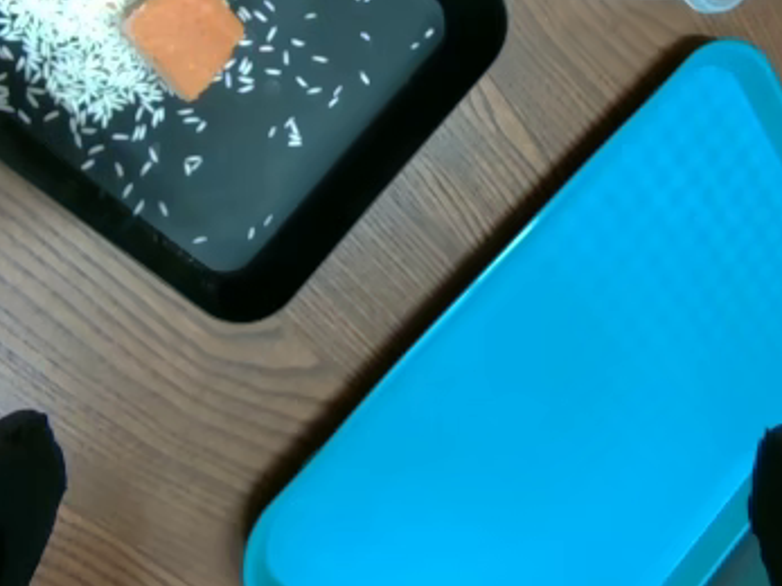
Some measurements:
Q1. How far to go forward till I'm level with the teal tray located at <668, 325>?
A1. About 11.8 inches.

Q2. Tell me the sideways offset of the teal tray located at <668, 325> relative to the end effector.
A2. It's 6.3 inches to the right.

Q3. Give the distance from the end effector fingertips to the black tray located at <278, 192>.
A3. About 9.9 inches straight-line.

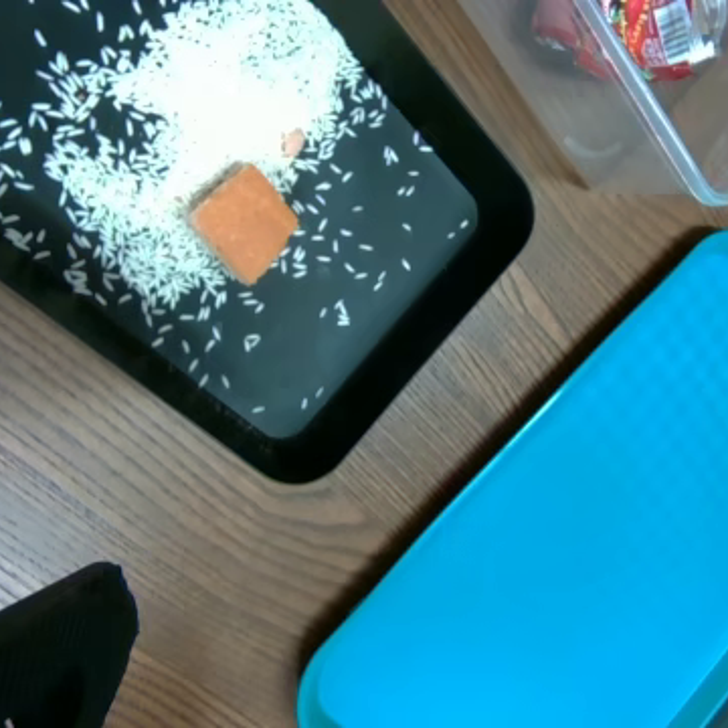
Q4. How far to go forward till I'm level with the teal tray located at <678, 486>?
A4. About 11.8 inches.

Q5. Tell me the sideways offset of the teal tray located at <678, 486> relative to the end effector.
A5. It's 6.3 inches to the right.

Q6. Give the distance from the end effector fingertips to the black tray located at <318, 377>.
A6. About 9.8 inches straight-line.

